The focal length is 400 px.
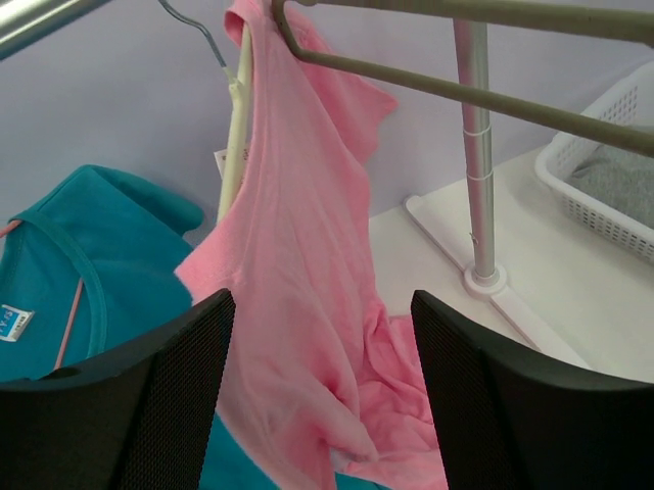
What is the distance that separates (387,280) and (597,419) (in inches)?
22.62

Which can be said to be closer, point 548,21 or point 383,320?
point 548,21

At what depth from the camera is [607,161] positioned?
1.634ft

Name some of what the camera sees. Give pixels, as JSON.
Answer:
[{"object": "pink t-shirt", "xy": [296, 255]}, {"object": "pale cream hanger", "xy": [237, 133]}]

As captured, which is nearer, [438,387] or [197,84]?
[438,387]

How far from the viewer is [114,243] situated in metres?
0.404

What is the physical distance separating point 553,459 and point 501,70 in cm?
57.1

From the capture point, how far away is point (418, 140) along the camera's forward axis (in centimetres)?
58.5

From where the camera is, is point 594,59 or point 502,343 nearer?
point 502,343

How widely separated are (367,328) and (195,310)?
0.445 meters

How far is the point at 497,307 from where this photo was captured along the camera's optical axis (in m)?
0.536

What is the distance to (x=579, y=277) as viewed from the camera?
1.733ft

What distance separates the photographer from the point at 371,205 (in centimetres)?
67.5

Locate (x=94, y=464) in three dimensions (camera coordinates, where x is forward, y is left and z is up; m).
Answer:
(0.064, 0.038, -0.035)

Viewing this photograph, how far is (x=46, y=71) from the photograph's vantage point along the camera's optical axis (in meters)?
0.390

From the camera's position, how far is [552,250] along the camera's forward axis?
560 millimetres

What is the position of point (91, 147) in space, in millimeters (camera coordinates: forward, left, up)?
(462, 278, 119)

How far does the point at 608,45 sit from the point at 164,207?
630mm
